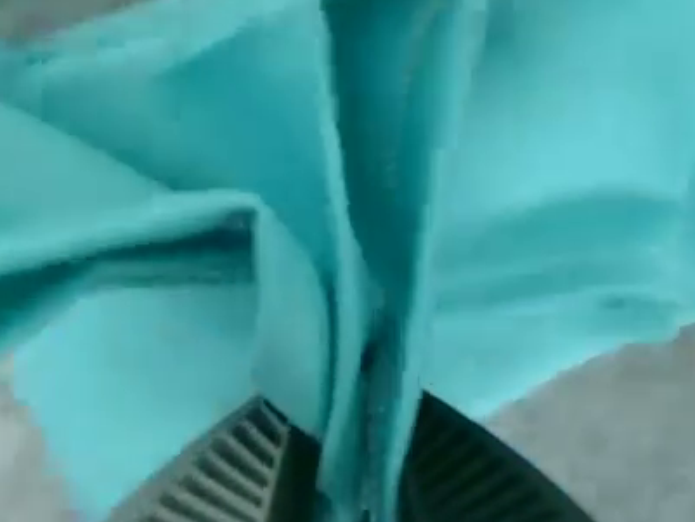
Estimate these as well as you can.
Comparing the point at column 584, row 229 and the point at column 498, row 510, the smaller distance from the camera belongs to the point at column 498, row 510.
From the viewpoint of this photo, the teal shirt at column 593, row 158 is 18.0 cm away.
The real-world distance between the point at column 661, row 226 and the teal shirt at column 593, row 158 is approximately 2.5 cm.
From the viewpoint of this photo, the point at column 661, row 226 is 18.5 cm away.
